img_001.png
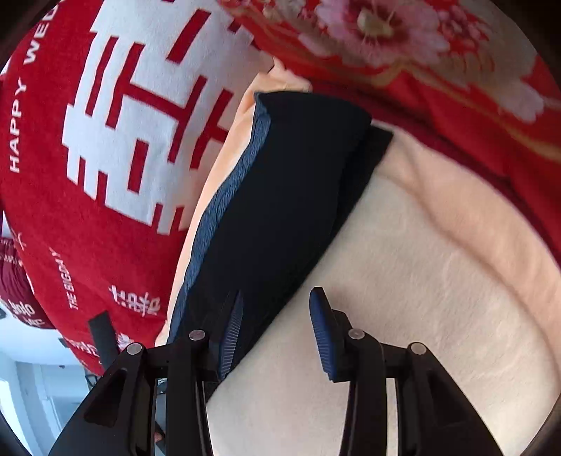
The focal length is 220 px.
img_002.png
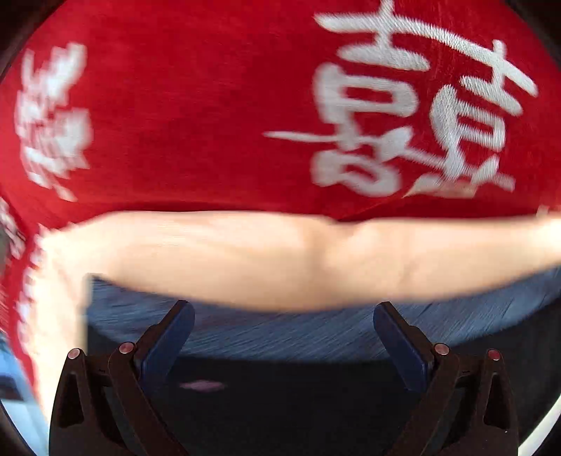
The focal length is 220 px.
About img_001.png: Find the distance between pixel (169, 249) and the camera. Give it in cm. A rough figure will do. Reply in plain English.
I'd say 37 cm.
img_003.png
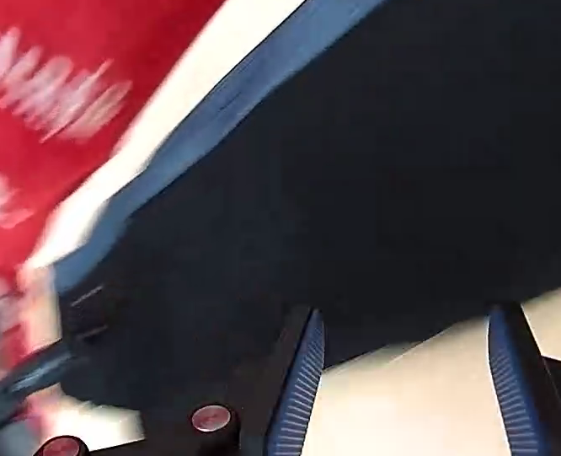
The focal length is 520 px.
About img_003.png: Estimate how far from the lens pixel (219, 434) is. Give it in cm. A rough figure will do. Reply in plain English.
It's 8 cm away.
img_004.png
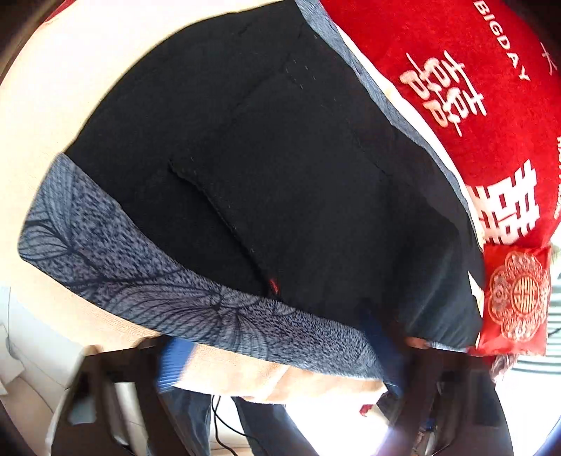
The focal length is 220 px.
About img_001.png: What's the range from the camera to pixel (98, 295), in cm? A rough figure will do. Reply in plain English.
42 cm from the camera.
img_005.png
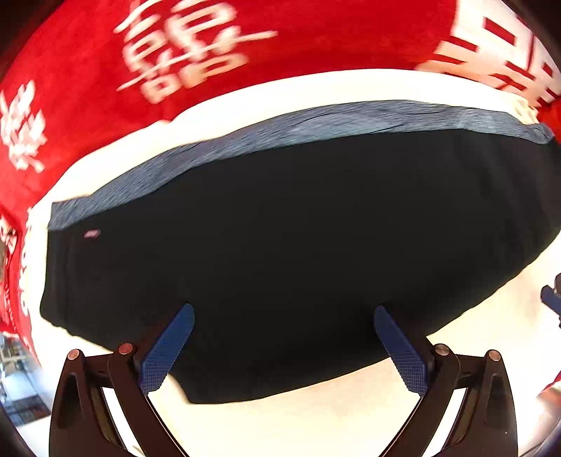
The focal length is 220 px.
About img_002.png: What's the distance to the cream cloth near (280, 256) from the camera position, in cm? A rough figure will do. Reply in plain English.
14 cm from the camera.
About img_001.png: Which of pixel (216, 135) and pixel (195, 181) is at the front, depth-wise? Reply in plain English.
It looks like pixel (216, 135) is nearer.
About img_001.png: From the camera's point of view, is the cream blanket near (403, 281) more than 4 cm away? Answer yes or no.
yes
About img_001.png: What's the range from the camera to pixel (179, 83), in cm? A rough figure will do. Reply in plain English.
Pixel (179, 83) sits about 19 cm away.
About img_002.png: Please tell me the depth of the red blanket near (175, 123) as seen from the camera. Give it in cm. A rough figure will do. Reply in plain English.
Somewhere near 9 cm.
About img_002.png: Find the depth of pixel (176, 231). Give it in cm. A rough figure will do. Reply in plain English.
Roughly 15 cm from the viewpoint.
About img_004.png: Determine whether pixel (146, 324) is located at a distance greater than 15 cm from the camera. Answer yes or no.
no
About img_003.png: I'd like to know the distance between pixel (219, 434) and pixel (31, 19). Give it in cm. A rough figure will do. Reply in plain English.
Just about 40 cm.
